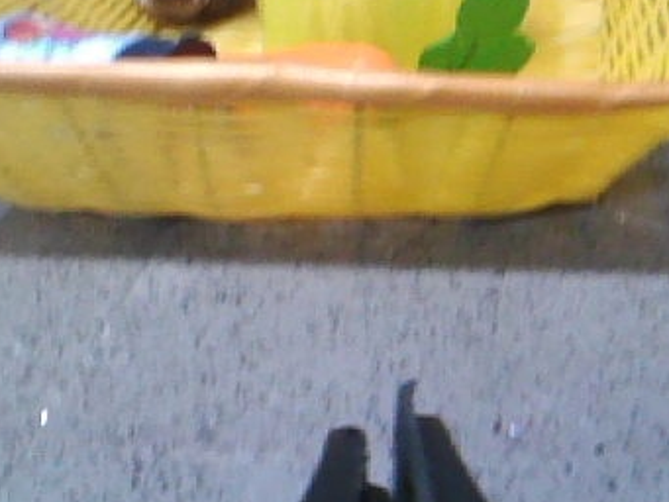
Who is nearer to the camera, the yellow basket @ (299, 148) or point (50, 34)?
yellow basket @ (299, 148)
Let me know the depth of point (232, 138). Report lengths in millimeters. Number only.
276
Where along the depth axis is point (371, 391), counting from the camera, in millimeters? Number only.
243
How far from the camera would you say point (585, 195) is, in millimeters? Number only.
299
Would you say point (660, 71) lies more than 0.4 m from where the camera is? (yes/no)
no
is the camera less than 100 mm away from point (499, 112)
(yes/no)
no
